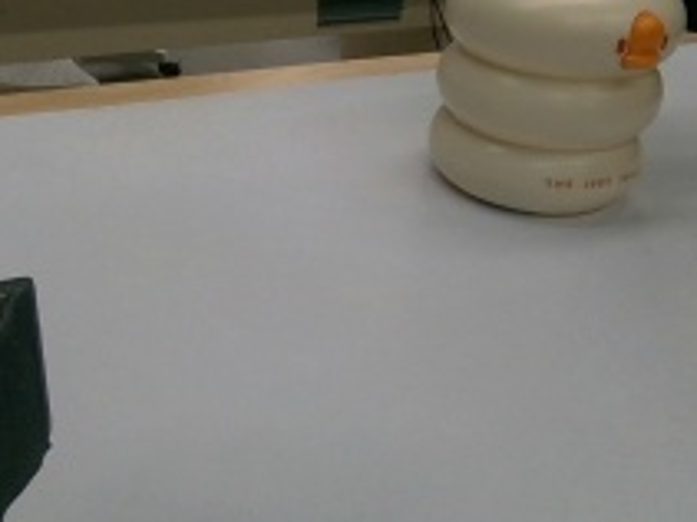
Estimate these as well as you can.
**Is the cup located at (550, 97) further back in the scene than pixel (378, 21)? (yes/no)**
no

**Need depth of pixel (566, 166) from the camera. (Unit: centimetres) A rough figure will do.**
approx. 32 cm

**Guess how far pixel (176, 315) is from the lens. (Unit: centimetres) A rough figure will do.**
approx. 25 cm

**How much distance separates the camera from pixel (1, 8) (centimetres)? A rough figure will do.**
approx. 127 cm

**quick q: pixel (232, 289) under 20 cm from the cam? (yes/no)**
no

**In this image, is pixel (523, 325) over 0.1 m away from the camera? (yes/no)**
yes

